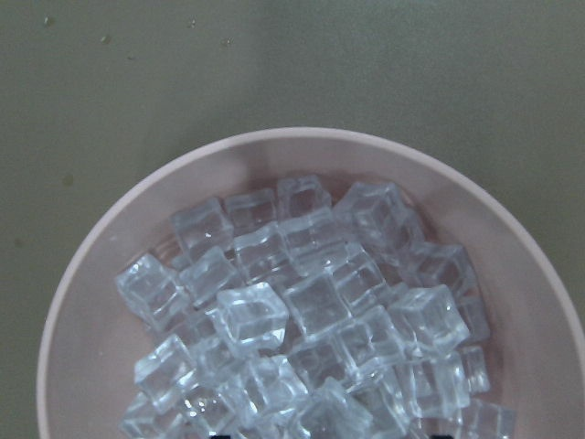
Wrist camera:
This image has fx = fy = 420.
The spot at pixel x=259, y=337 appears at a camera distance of 184mm.
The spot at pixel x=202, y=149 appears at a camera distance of 156mm.
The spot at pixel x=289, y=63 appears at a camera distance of 251mm.
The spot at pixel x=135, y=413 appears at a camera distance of 197mm.
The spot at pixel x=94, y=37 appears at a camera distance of 264mm.
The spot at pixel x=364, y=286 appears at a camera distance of 186mm.
